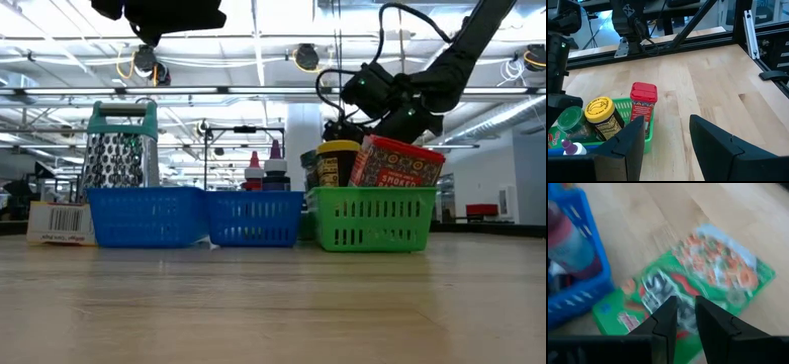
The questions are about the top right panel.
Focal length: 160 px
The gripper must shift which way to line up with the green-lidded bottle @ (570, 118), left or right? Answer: left
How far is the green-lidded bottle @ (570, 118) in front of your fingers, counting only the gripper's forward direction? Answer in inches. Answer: 5.1
